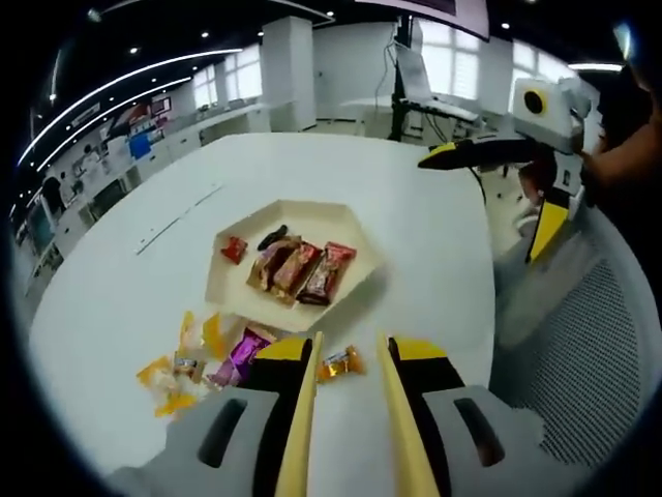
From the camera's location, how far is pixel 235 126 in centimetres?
243.7

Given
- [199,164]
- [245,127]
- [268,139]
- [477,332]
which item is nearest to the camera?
[477,332]

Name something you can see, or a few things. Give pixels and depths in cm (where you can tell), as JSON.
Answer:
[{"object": "small gold-wrapped candy", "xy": [340, 363], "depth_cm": 16.8}, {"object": "white table", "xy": [124, 300]}, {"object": "white hexagonal tray", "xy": [352, 222], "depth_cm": 29.6}, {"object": "purple-wrapped candy", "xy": [246, 352], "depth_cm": 16.5}]

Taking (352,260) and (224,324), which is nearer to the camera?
(224,324)

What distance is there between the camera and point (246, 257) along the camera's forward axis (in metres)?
0.273

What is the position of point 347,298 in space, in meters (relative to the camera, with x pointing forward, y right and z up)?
(0.232, 0.000, -0.058)

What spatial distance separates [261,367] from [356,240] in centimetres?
21.9

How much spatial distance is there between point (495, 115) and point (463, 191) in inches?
160.60

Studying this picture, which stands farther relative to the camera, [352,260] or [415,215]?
[415,215]

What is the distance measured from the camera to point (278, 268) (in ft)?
0.785

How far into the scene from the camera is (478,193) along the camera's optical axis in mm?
417

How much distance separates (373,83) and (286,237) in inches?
180.22

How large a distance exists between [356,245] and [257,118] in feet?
10.135

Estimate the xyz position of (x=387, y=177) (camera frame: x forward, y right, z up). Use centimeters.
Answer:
(45.4, 8.7, 14.7)

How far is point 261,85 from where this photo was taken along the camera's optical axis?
3.483 meters

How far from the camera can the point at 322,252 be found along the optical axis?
0.270 metres

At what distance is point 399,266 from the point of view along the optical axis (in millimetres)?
265

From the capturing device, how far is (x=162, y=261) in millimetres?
273
